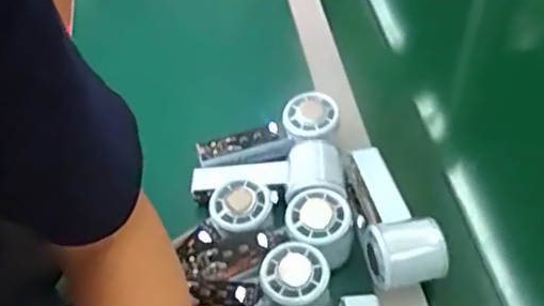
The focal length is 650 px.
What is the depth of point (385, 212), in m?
0.58
